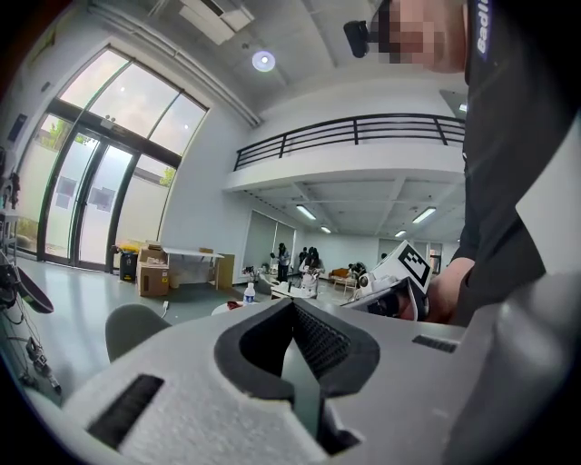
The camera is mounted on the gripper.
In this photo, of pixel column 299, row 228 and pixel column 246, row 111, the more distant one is pixel column 299, row 228.
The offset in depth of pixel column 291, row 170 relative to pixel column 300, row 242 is -374cm.
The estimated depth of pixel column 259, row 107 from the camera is 358cm.
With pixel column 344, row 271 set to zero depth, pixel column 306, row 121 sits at -273cm.
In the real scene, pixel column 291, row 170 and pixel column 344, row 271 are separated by 468cm, point to point.
